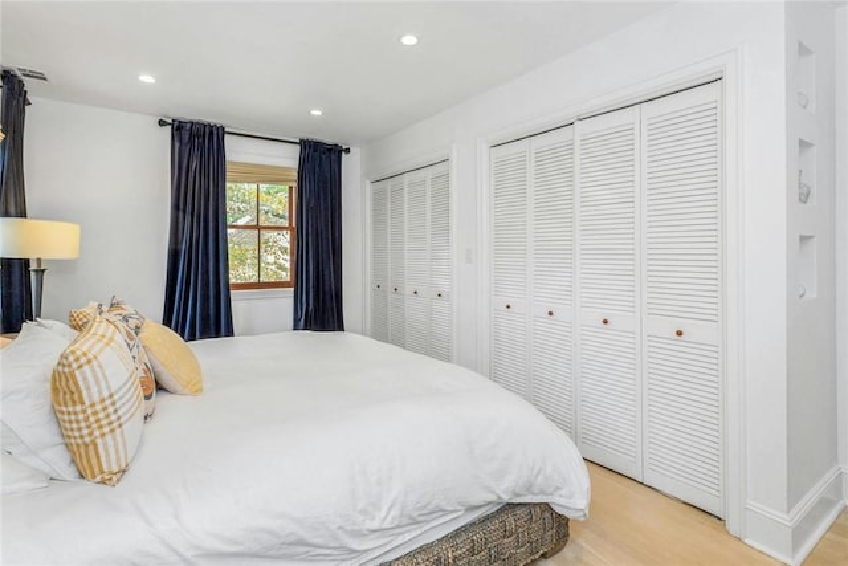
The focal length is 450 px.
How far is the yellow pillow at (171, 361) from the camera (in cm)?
178.7
